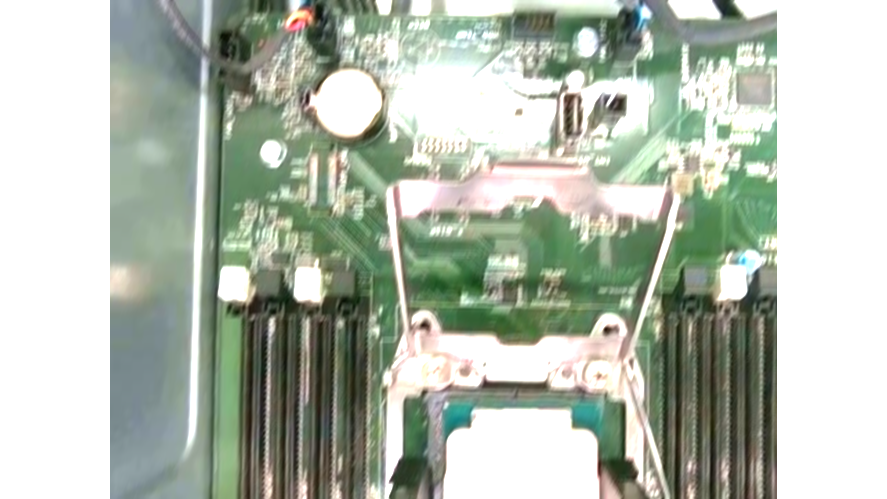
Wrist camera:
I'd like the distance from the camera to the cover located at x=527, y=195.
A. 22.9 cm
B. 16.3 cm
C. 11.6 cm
B
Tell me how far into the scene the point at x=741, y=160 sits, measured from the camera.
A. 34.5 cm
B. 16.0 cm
B
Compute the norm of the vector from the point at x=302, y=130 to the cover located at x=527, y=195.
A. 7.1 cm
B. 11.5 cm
A
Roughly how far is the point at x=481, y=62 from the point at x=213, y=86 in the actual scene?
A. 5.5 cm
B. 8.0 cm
B
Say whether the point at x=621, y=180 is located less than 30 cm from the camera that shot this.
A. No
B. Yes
B
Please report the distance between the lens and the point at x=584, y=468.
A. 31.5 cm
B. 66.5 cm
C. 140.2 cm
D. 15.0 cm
D
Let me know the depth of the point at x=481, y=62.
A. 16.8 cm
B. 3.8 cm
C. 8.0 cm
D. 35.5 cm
A
